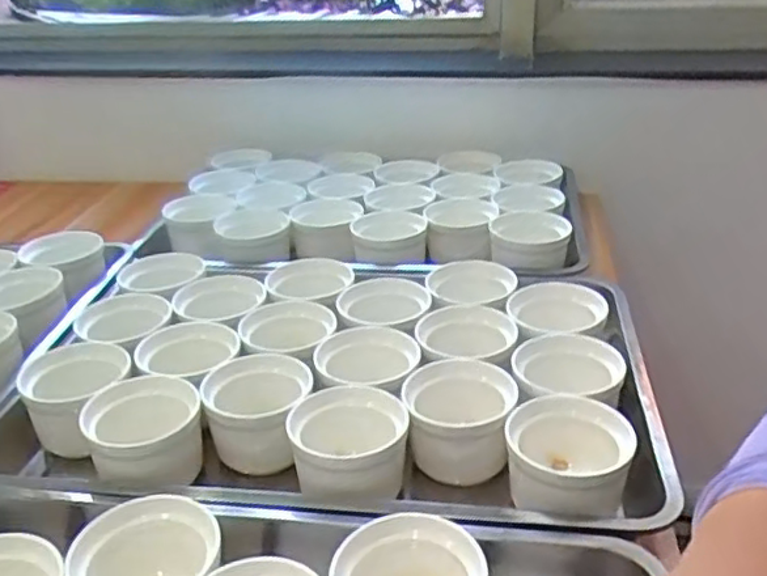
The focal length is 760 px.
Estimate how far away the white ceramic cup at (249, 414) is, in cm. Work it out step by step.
Edge pixels: (257, 353), (256, 476)
True size: about 11.1 cm
Size in pixels = sqrt((257 - 256)^2 + (476 - 353)^2) = 123 px
Depth = focal length * true size / size in pixels = 760 * 11.1 / 123 = 68.6 cm
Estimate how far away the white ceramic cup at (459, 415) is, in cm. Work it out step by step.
Edge pixels: (459, 358), (459, 486)
True size: about 11.2 cm
Size in pixels = 486 - 358 = 128 px
Depth = focal length * true size / size in pixels = 760 * 11.2 / 128 = 66.5 cm
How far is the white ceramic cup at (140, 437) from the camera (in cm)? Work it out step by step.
Edge pixels: (78, 425), (201, 425)
True size: about 10.7 cm
Size in pixels = 201 - 78 = 123 px
Depth = focal length * true size / size in pixels = 760 * 10.7 / 123 = 66.1 cm
